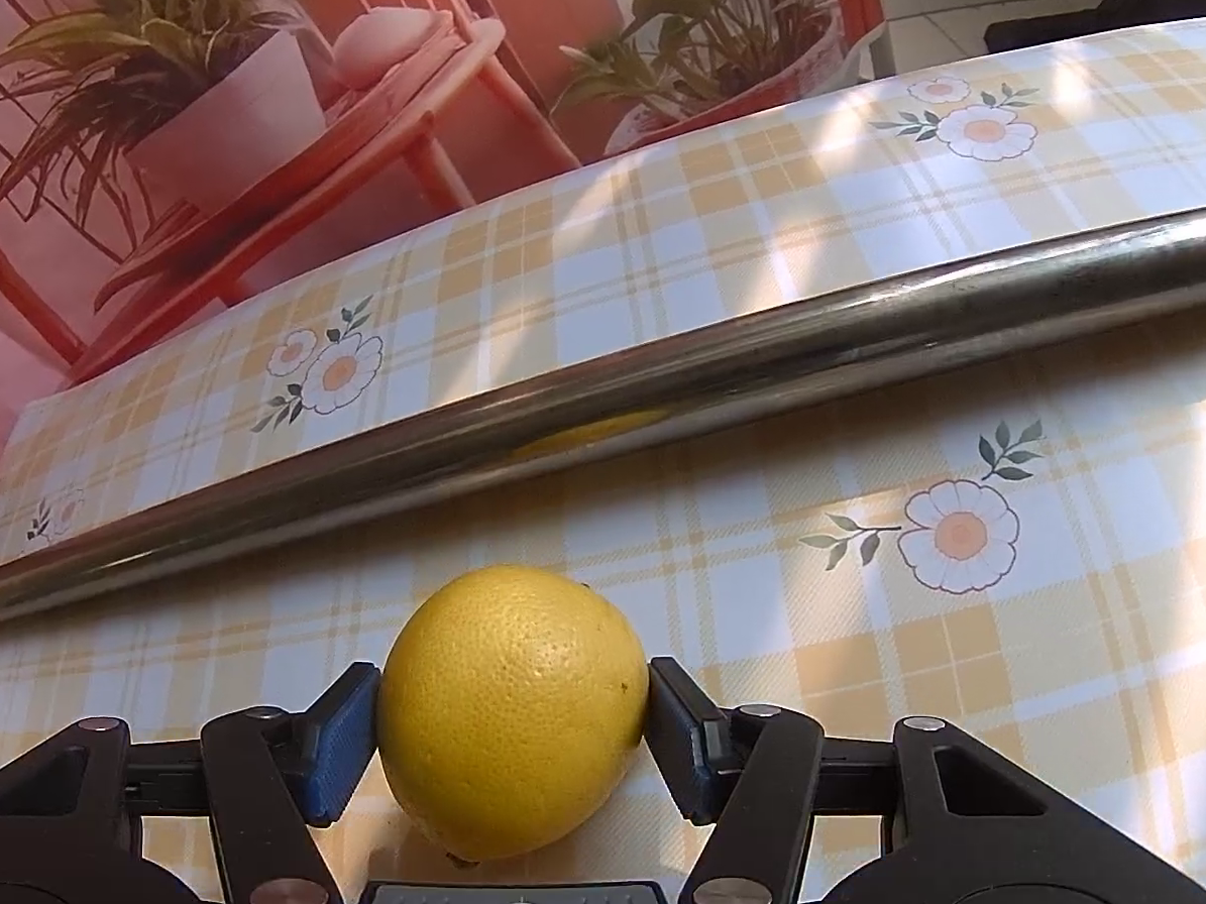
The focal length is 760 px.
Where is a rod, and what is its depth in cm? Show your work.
Position in the image: (547, 400)
Endpoints: (592, 359), (617, 453)
Size in the image = √((617 - 592)² + (453 - 359)²) = 97 px
Physical size ≈ 2.5 cm
Depth = focal length · physical size / size in the image = 760 · 2.5 / 97 = 19.6 cm
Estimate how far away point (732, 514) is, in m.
0.187
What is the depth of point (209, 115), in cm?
43.3
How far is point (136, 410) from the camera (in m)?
0.360
